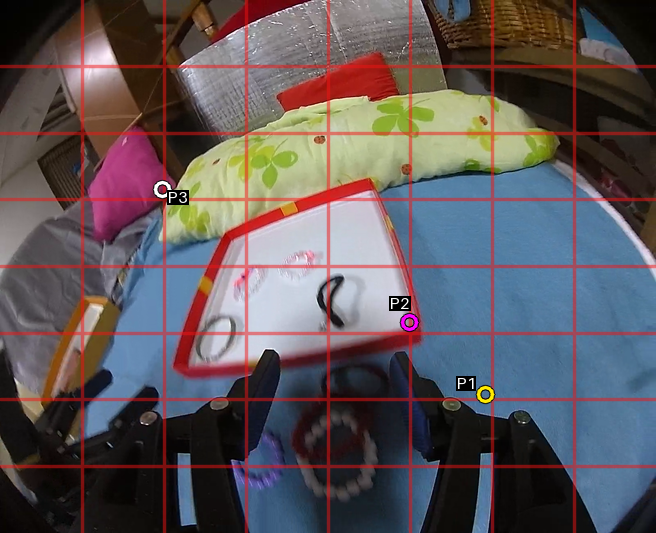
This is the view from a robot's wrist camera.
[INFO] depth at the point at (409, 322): 0.211m.
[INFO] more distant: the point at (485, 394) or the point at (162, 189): The point at (162, 189).
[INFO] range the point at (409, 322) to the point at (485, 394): 0.091m.
